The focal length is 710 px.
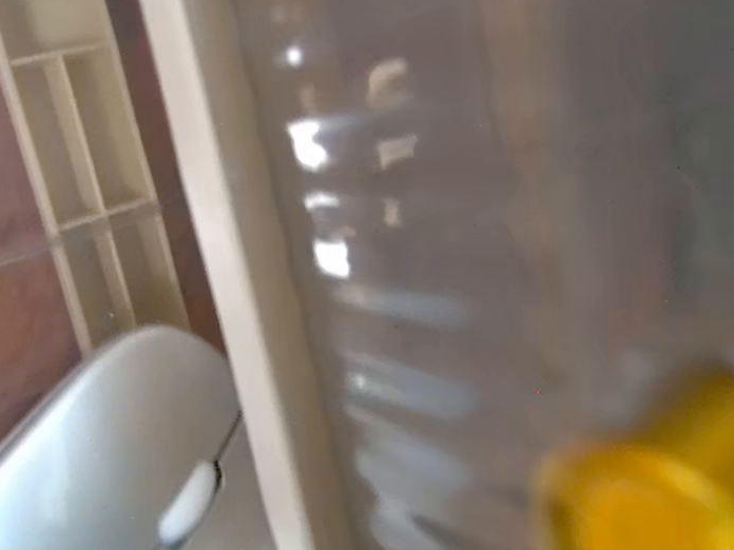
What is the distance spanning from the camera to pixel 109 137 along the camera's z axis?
14.4 centimetres

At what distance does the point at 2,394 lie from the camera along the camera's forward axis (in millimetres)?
134

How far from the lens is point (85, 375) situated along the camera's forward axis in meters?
0.13

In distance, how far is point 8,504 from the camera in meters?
0.12

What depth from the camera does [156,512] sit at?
128 millimetres

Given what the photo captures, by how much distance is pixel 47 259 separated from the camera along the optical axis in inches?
5.42

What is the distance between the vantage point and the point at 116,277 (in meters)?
0.15
